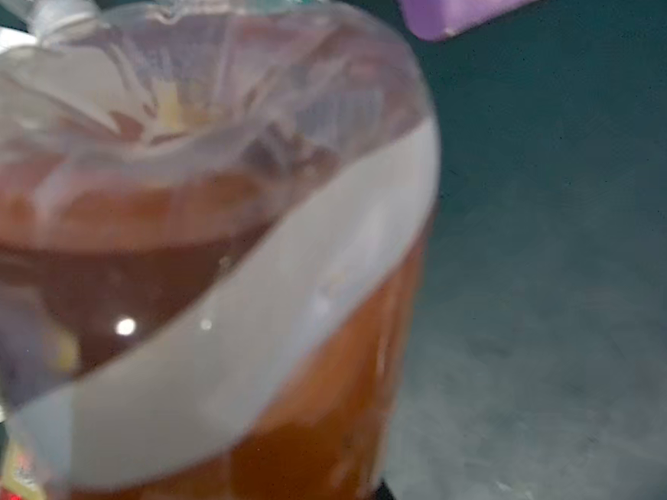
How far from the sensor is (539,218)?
0.851 feet

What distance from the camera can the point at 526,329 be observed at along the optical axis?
26.7 cm

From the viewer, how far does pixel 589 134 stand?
251mm

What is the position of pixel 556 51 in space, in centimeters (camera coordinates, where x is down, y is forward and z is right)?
(-8.3, 24.9, 9.4)

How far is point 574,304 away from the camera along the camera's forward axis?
10.30 inches

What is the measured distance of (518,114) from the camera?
255 millimetres

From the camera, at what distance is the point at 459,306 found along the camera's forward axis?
10.71 inches

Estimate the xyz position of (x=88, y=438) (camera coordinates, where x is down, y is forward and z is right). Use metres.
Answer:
(0.035, 0.098, -0.048)

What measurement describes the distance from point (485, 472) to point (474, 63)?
177 mm

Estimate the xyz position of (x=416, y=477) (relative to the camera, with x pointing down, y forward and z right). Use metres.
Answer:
(0.100, 0.288, 0.035)

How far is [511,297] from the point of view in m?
0.267

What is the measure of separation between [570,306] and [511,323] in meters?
0.024

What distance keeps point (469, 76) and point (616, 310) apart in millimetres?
110

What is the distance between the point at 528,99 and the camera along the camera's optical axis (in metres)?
0.254

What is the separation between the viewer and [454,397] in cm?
27.9
